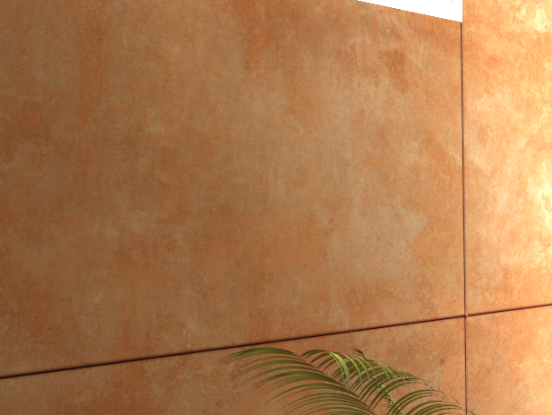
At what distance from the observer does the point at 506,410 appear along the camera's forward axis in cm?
203

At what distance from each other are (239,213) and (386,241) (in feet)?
1.32

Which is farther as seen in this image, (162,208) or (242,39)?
(242,39)

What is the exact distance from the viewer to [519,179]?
208 centimetres

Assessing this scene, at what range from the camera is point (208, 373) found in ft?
4.87

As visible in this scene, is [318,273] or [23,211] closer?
[23,211]

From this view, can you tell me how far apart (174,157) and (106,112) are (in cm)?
15

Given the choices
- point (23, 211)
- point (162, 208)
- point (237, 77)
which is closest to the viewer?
point (23, 211)

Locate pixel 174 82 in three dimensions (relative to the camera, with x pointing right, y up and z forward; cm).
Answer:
(-18, 23, 146)

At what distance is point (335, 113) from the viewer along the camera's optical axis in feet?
5.55

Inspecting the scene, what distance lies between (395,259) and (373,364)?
72cm

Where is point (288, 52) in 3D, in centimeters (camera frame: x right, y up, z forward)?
(3, 31, 162)

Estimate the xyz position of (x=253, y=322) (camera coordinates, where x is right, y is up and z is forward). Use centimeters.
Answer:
(-4, -22, 155)

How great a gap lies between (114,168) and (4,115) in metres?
0.21

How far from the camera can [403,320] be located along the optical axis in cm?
180

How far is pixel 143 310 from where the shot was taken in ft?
4.61

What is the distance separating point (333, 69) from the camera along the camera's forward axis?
1691mm

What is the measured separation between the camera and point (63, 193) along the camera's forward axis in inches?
52.0

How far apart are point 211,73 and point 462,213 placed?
0.77m

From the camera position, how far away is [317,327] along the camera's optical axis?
5.40 ft

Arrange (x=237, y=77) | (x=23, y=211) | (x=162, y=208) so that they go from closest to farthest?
(x=23, y=211), (x=162, y=208), (x=237, y=77)

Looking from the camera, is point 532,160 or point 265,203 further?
point 532,160

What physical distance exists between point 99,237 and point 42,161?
159 millimetres
